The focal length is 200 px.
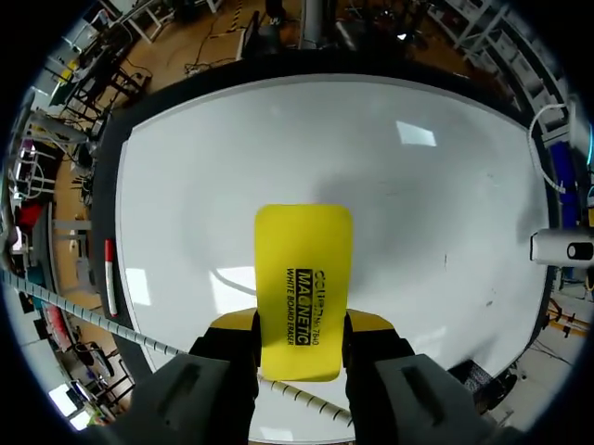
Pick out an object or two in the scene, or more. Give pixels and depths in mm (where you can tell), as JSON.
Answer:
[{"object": "marker", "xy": [109, 271]}, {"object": "eraser", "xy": [305, 269], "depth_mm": 98}]

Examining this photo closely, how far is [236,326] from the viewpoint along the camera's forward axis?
0.284ft

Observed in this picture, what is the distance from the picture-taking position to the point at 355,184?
18.8 cm

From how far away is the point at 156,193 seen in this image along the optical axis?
0.198 metres

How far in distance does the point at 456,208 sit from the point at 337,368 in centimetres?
21.6

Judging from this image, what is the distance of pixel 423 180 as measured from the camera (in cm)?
18.4

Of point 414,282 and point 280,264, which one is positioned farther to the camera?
point 414,282

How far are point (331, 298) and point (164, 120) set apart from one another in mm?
307

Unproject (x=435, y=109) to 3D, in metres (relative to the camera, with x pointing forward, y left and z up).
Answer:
(0.183, -0.182, 0.159)

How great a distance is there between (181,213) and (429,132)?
0.315m

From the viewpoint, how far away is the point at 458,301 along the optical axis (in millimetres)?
180

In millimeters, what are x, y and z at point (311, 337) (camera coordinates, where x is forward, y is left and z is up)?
(96, -5, -62)

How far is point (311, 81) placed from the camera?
0.191 metres

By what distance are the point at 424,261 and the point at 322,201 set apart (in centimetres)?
13.2

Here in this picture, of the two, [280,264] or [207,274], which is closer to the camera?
[280,264]

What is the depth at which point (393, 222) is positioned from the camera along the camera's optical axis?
0.186 meters

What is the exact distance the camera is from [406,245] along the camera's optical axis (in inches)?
7.27

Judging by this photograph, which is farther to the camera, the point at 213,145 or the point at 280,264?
the point at 213,145
